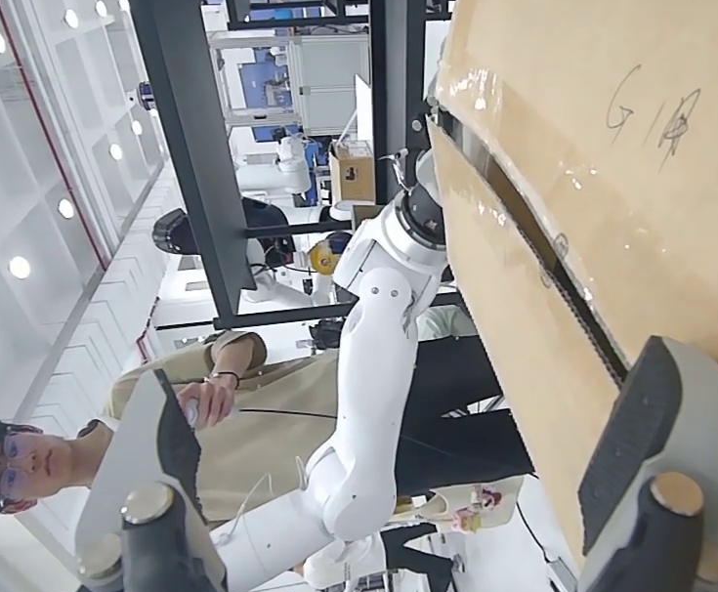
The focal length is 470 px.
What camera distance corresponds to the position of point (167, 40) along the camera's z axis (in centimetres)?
62.8

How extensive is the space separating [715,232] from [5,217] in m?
5.565

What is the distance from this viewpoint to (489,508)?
1277 millimetres

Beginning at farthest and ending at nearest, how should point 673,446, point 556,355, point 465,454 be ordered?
point 465,454
point 556,355
point 673,446

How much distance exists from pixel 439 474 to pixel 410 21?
2.561 feet

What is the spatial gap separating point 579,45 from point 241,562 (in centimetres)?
62.5

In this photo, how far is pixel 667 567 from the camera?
0.059 metres

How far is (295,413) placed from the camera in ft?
3.220

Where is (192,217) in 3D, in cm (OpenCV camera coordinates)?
(-24.2, -11.2, 71.9)

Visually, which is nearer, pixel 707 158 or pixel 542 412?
pixel 707 158

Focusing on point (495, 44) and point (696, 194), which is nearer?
point (696, 194)

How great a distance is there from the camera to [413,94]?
67.8 centimetres

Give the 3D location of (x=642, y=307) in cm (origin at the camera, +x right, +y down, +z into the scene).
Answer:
(6.9, 0.3, 10.7)

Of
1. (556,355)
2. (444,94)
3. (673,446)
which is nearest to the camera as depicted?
(673,446)

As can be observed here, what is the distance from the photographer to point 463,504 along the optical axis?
1.255m

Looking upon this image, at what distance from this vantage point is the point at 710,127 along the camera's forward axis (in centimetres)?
8.7

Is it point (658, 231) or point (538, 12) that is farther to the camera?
point (538, 12)

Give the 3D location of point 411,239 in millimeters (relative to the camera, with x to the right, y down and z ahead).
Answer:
(47, -53, 451)

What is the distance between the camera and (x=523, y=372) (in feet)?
0.616

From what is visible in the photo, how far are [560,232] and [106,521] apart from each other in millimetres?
134

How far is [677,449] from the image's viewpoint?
0.071 m

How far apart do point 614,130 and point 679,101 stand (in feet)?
0.073

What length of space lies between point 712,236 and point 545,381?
9.1 centimetres
